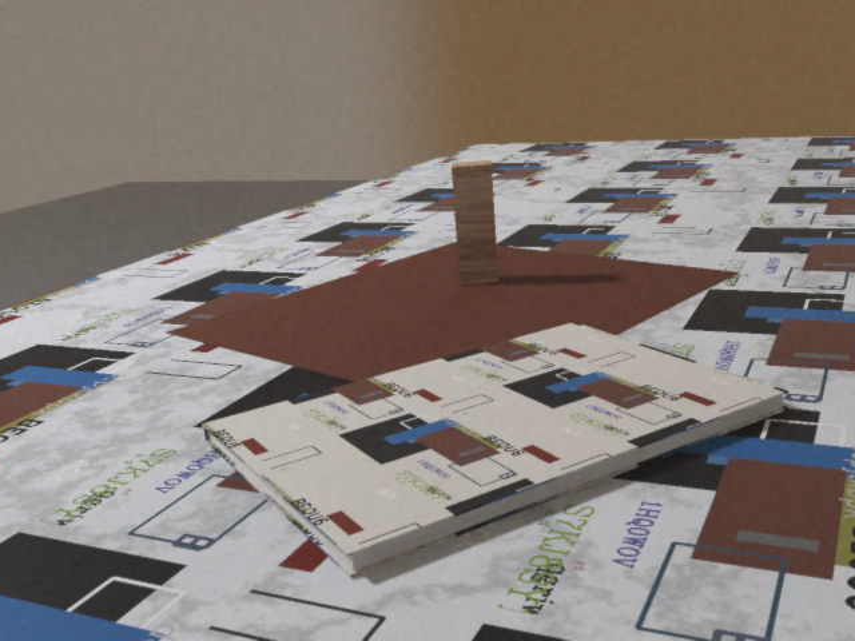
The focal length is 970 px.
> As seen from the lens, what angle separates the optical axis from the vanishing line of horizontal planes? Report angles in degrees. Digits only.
16
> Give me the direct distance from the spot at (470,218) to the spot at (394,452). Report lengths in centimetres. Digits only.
32.0
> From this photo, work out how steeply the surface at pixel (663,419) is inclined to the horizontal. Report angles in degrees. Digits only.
0
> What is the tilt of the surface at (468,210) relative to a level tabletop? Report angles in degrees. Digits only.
90
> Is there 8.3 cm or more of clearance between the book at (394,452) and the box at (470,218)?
yes
